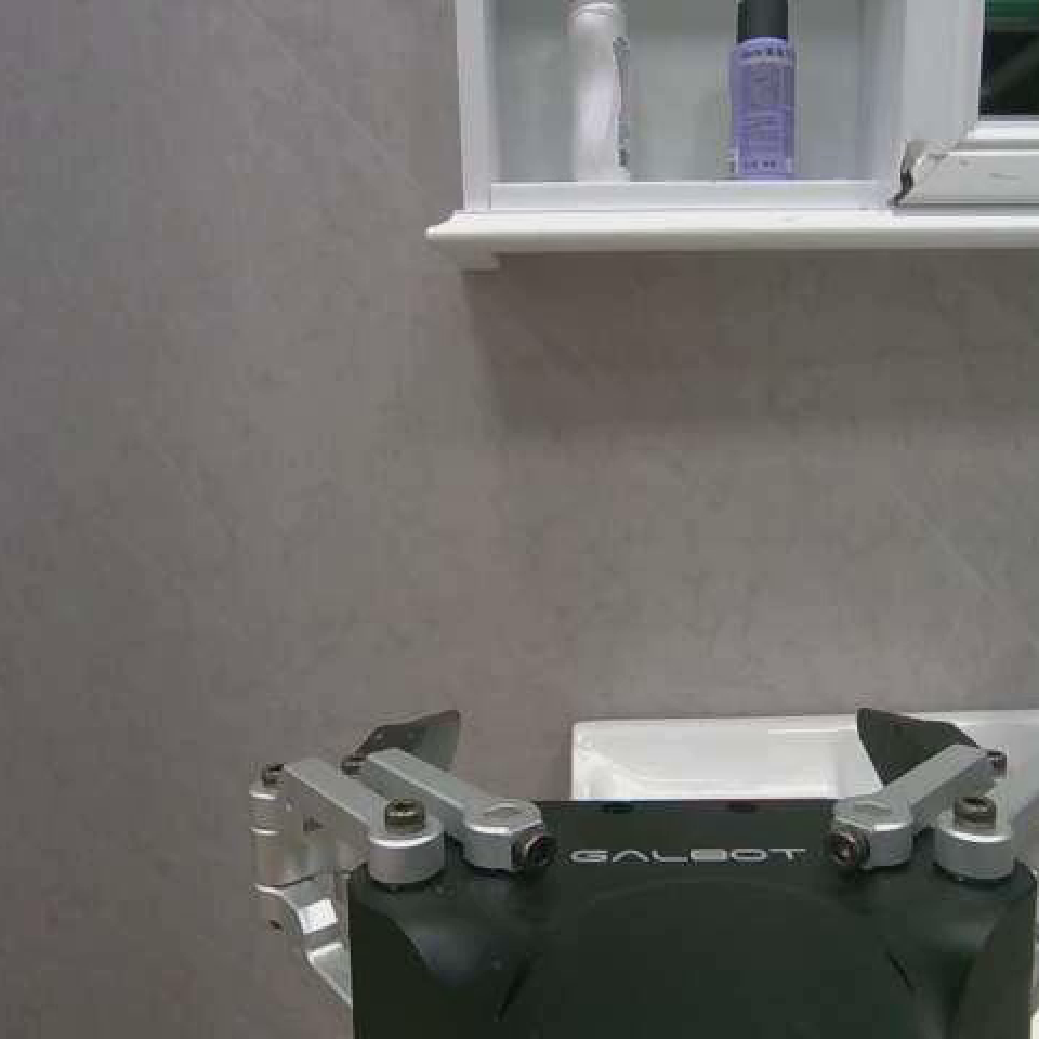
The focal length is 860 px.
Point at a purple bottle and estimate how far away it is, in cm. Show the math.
Position in the image: (765, 55)
Edge pixels: (730, 89), (795, 89)
Size in the image = 795 - 730 = 65 px
Actual size ≈ 4.3 cm
Depth = focal length * actual size / size in the image = 860 * 4.3 / 65 = 56.9 cm
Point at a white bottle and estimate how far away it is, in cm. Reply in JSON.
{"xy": [600, 53], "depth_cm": 55.6}
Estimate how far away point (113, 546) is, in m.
0.693
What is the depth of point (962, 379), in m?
0.671
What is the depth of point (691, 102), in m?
0.628
